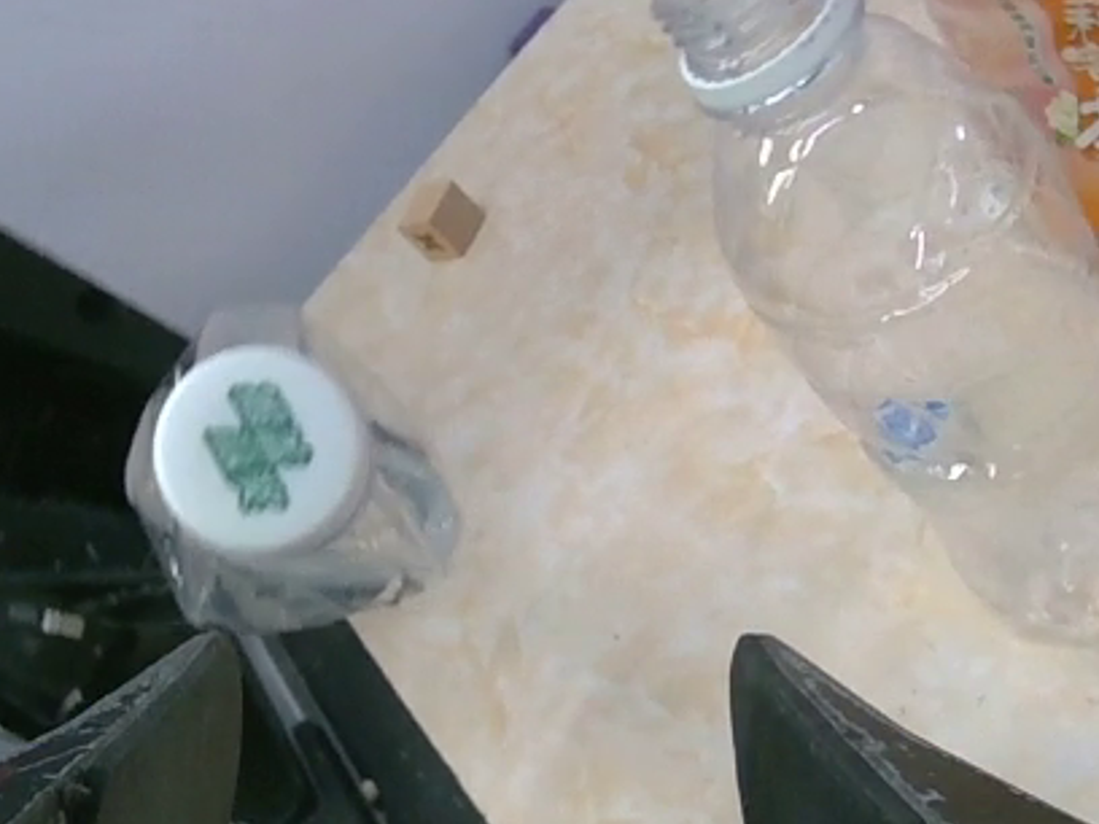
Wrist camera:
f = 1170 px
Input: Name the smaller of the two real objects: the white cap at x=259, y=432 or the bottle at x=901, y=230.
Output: the white cap
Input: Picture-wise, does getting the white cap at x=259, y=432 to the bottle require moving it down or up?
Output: up
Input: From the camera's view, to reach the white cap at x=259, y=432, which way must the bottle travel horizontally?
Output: left
